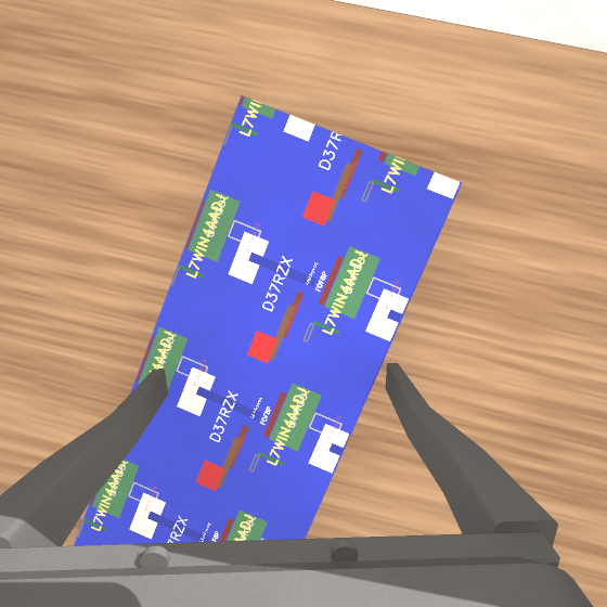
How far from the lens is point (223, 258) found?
5.40 inches

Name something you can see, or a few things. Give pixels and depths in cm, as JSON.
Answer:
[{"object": "box", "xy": [271, 333], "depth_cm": 13.8}]

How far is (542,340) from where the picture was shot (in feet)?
0.53

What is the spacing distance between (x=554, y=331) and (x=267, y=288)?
0.14 meters

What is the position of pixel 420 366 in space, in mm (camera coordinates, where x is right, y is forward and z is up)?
(56, 166, -31)

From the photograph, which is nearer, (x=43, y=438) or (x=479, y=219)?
(x=479, y=219)

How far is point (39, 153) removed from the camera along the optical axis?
6.70 inches

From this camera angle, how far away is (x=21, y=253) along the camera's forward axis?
174mm

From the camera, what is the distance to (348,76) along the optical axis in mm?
159

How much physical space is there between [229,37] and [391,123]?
8.6 cm

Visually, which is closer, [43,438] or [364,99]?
[364,99]

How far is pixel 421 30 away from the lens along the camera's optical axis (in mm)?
155

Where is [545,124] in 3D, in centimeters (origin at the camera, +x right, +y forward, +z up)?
(10.9, 15.5, 8.1)

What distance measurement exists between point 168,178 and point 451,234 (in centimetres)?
13.8

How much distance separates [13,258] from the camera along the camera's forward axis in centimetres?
17.5

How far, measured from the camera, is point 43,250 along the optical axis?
0.569ft

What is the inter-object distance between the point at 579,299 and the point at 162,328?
187 mm
